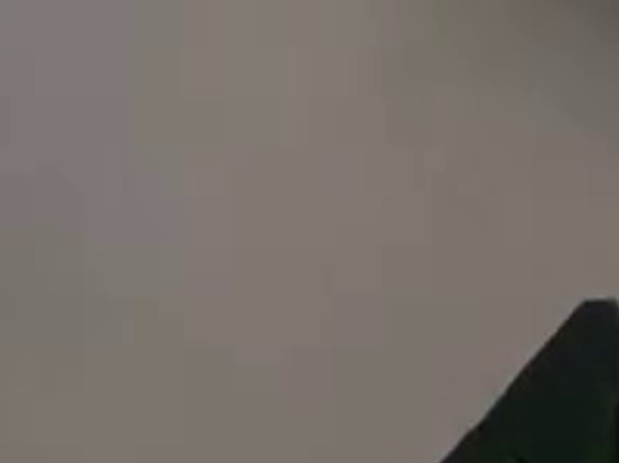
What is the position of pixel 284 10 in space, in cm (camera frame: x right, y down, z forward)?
(-0.3, -3.2, 15.0)

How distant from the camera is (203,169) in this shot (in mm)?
159

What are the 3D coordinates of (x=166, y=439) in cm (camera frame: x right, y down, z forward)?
(-2.2, 3.4, 17.6)

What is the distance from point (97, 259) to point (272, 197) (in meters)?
0.03

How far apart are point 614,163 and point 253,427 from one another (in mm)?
74

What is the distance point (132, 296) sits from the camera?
16.7 centimetres

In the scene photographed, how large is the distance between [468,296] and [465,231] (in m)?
0.01

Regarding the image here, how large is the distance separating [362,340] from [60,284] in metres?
0.05

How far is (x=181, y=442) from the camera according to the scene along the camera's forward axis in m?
0.18

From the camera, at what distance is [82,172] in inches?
6.27

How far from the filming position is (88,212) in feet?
0.53

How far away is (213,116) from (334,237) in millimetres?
26

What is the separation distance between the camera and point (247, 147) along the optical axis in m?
0.16

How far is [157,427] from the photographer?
17.5 cm

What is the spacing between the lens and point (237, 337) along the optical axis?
169mm

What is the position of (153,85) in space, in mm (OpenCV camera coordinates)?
(-22, -22, 154)

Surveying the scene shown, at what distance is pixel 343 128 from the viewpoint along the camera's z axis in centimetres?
15.6
